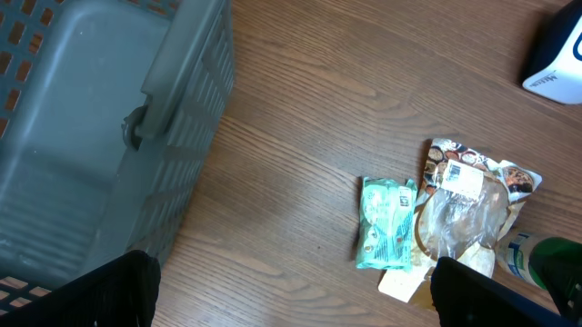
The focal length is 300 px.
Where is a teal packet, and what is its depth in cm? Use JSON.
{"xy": [386, 201], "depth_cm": 38.9}
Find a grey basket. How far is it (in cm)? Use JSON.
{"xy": [110, 57], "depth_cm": 38.2}
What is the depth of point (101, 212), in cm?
37.2
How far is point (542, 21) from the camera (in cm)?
42.7
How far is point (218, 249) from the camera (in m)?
0.40
